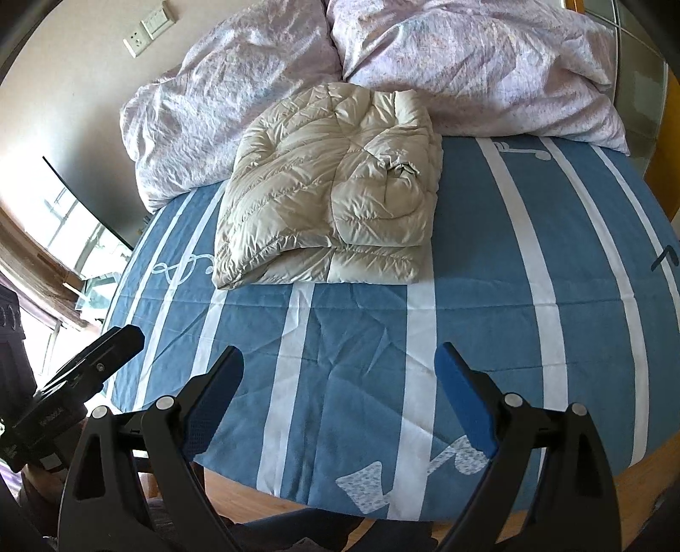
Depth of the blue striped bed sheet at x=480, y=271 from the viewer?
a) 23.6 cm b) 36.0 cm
a)
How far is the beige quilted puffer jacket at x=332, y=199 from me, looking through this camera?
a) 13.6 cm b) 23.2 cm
b)
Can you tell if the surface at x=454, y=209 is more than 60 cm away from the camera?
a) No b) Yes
a)
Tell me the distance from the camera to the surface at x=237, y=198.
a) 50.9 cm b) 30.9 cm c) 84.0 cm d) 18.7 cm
b)
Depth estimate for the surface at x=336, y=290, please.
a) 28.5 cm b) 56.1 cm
a)
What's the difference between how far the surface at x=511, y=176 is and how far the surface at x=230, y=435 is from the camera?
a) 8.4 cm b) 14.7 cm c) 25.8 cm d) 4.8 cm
d)
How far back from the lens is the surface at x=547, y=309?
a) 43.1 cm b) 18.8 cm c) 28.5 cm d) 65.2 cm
b)
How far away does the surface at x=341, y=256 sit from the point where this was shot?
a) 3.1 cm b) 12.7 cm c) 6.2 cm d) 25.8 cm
d)
